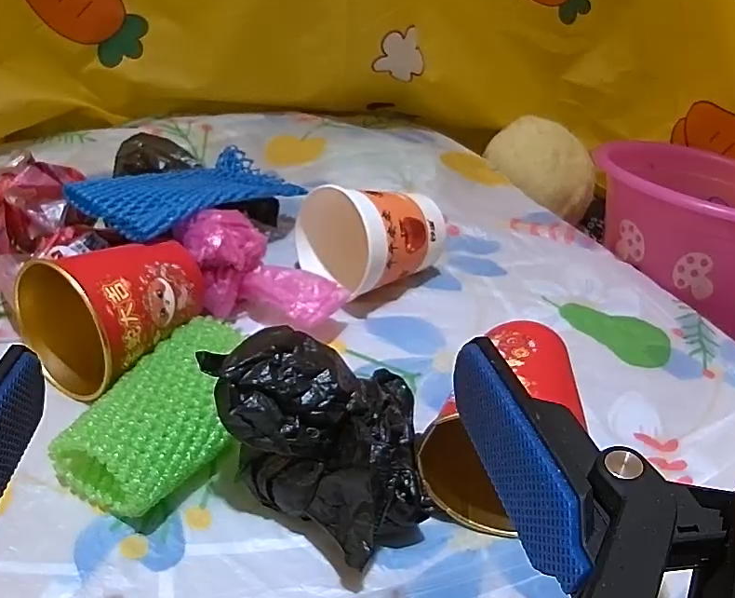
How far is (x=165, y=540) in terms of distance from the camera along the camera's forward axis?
0.200 meters

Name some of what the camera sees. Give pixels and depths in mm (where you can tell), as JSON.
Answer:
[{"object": "blue foam net", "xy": [165, 195]}, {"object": "red foil wrapper", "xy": [25, 204], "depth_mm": 322}, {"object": "green foam net", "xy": [146, 428]}, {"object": "crumpled black bag", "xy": [323, 437], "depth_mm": 197}, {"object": "red cup", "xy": [109, 316], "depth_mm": 231}]

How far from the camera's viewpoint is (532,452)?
0.089 meters

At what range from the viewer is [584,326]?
1.196ft

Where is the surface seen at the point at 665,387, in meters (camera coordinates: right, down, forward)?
(0.186, 0.060, 0.315)

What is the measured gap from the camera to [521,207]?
20.36 inches

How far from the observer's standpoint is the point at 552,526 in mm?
81

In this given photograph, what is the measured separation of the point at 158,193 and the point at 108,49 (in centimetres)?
32.7

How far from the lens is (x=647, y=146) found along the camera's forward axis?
1.770 ft

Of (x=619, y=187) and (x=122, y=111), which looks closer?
(x=619, y=187)

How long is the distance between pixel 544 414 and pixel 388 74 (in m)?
0.539

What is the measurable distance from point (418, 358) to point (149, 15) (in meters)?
0.459

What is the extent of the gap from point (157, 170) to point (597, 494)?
39.0 centimetres

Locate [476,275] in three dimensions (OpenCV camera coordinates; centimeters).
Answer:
(8.0, -1.5, 40.9)

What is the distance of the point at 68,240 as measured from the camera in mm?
307

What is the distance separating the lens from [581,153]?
0.621 m

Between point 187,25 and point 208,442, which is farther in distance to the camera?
point 187,25

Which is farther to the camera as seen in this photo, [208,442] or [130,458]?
[208,442]
